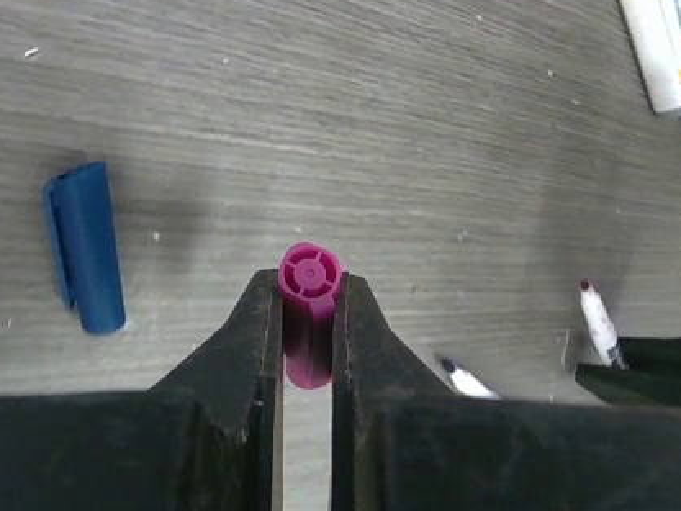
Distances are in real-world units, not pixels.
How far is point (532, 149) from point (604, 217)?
65mm

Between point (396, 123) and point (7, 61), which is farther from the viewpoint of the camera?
point (396, 123)

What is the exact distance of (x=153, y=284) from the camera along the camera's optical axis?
17.0 cm

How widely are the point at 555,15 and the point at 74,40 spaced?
17.6cm

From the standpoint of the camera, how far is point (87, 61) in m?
0.145

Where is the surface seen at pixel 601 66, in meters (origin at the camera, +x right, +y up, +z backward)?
(0.107, 0.078, -0.263)

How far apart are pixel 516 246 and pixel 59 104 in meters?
0.180

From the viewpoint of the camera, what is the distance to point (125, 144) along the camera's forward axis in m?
0.156

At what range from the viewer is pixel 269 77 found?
17.5cm

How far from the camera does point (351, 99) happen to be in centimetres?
19.3

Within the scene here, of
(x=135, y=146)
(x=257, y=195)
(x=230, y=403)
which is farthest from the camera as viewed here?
(x=257, y=195)

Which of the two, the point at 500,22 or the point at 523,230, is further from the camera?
the point at 523,230

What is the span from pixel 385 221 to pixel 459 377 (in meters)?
0.074

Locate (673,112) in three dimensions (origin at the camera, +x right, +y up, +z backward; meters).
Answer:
(0.155, 0.067, -0.301)

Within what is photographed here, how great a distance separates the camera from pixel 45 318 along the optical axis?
156 mm

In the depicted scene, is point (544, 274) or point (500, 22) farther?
point (544, 274)

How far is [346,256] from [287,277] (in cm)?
8.2

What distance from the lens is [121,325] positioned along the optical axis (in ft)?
0.521

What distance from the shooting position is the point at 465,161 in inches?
9.03

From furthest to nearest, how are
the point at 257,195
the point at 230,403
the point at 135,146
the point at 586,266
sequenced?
the point at 586,266 → the point at 257,195 → the point at 135,146 → the point at 230,403

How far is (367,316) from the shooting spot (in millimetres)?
115

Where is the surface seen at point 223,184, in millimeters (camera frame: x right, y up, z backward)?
(-32, 20, -175)

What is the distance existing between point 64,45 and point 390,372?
0.108 metres
